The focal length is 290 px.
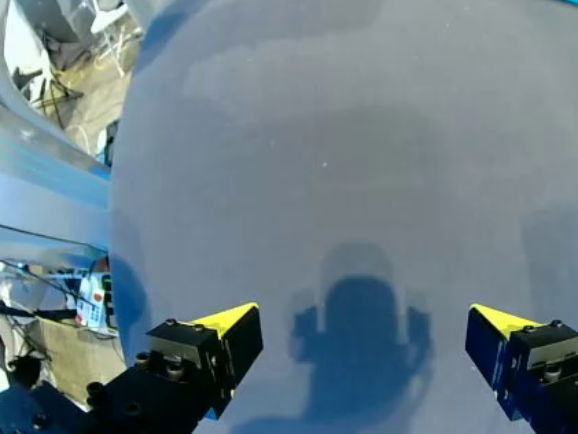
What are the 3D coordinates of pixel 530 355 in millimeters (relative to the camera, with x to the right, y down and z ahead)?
(60, 39, 49)

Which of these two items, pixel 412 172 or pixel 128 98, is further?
pixel 128 98

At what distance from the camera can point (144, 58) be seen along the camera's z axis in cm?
39.9

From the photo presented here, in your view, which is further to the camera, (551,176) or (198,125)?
(198,125)

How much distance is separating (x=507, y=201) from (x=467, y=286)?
10.1cm

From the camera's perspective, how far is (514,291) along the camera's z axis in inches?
8.56

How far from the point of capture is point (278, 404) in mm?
259

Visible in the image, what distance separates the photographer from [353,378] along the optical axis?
0.246 metres

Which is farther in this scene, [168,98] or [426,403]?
[168,98]

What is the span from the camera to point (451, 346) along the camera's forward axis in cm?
22.7

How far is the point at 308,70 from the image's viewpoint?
1.032ft

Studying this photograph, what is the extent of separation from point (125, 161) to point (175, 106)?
10.3 centimetres

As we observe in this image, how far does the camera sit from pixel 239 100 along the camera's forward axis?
0.328 meters

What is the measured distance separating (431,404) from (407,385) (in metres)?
0.037

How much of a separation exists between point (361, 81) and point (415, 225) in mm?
174

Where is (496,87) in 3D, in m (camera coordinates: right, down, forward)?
(0.241, -0.160, 0.255)

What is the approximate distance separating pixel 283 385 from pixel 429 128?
12.19 inches

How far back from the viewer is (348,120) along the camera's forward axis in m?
0.291

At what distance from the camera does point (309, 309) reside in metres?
0.267

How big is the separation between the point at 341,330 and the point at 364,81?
0.878ft

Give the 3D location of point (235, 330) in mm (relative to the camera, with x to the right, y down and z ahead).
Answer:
(-21, 40, 97)
